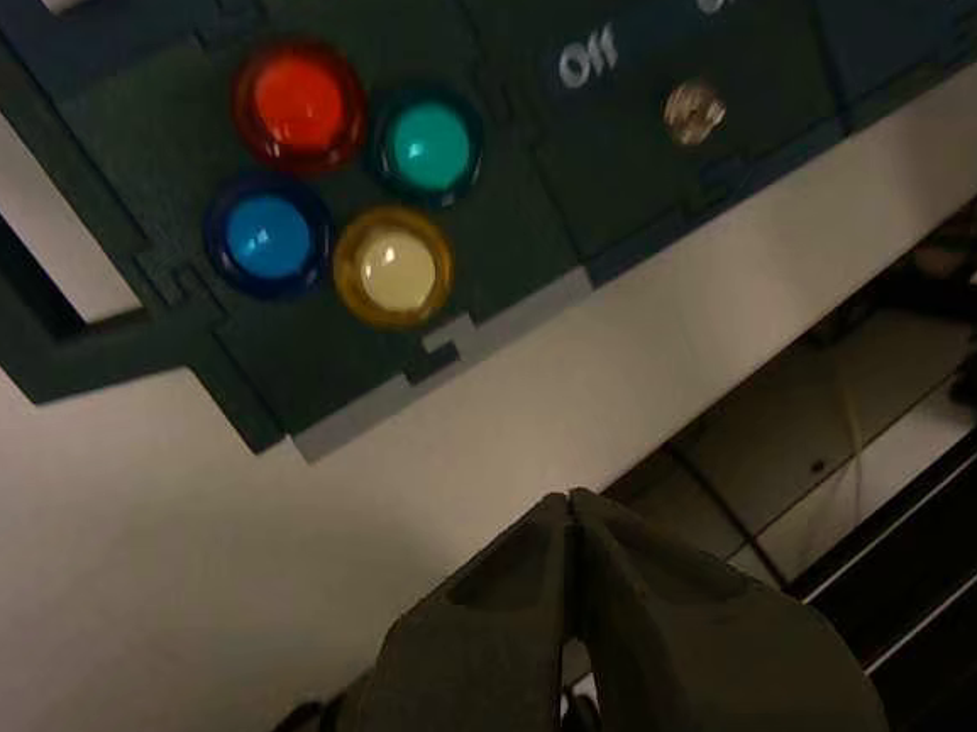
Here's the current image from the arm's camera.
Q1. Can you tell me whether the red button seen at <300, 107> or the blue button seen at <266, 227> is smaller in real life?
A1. The blue button

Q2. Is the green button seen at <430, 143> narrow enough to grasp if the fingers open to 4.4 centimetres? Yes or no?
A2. Yes

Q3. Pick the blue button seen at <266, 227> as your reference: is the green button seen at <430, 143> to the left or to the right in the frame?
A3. Right

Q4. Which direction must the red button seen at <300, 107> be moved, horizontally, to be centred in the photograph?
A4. Right

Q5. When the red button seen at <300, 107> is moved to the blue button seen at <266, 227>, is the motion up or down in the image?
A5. Down

